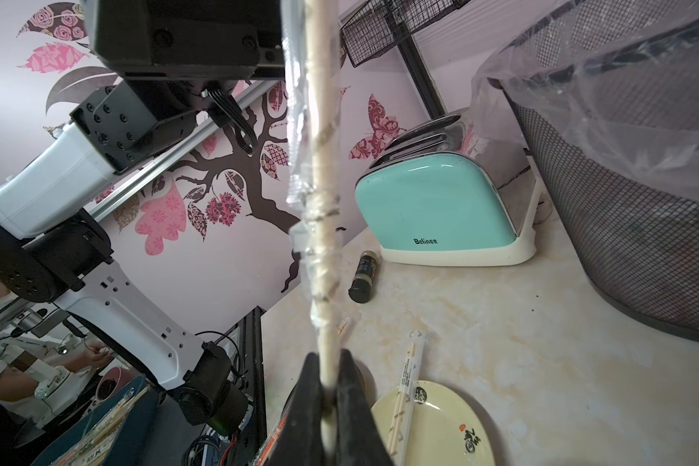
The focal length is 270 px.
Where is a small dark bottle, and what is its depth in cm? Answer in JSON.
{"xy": [359, 289], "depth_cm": 53.2}
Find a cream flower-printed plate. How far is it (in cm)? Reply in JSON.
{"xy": [447, 439], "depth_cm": 29.6}
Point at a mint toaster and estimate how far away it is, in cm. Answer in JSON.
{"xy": [439, 216], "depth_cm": 42.7}
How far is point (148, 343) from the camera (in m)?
0.38
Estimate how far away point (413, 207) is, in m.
0.45
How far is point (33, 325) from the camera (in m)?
0.76
